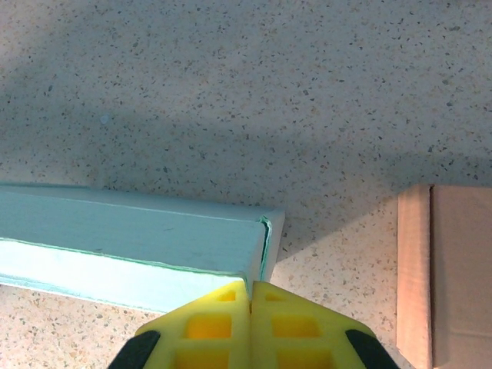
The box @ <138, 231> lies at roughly 11.8 centimetres from the camera.
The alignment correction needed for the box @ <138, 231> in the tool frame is 4.4 centimetres to the left and 0.5 centimetres up.
